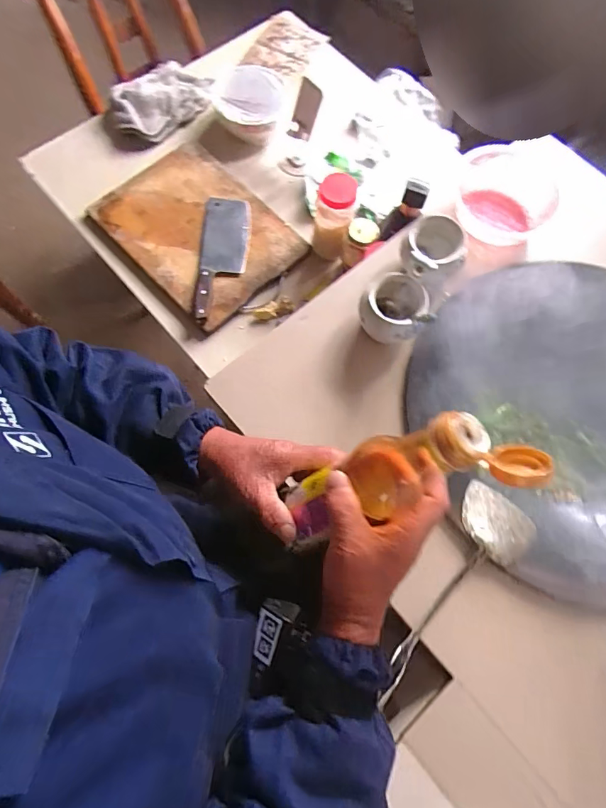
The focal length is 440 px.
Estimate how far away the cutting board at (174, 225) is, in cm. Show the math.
Edges: (137, 175), (257, 294)
Real size ≈ 35.4 cm
Apparent size = √((257 − 137)² + (294 − 175)²) = 169 px
Distance from the camera = focal length × real size / apparent size = 440 × 35.4 / 169 = 92.2 cm
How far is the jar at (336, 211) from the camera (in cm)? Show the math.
Edges: (339, 172), (328, 261)
Real size ≈ 17.1 cm
Apparent size = √((339 − 328)² + (261 − 172)²) = 90 px
Distance from the camera = focal length × real size / apparent size = 440 × 17.1 / 90 = 83.6 cm
